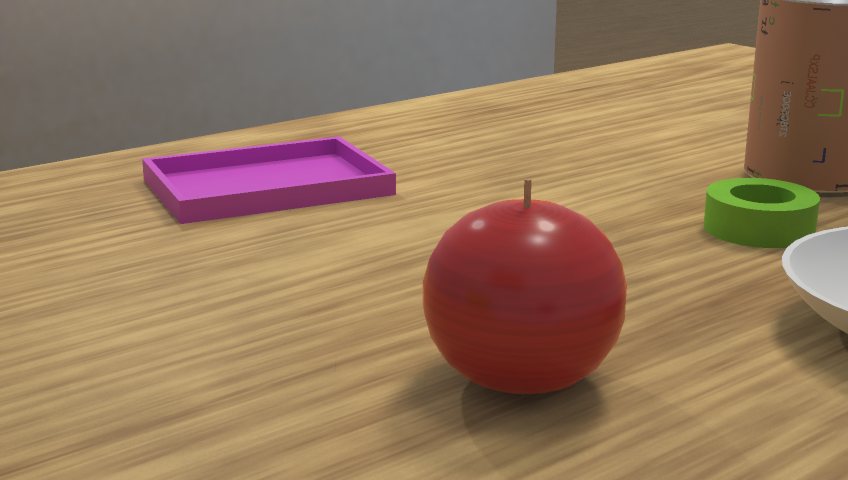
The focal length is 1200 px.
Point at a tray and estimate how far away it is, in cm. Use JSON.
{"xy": [263, 174], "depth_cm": 68.4}
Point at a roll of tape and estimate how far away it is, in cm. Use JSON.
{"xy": [760, 218], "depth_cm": 57.6}
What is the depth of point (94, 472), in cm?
38.2
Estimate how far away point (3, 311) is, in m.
0.504
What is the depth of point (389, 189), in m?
0.655
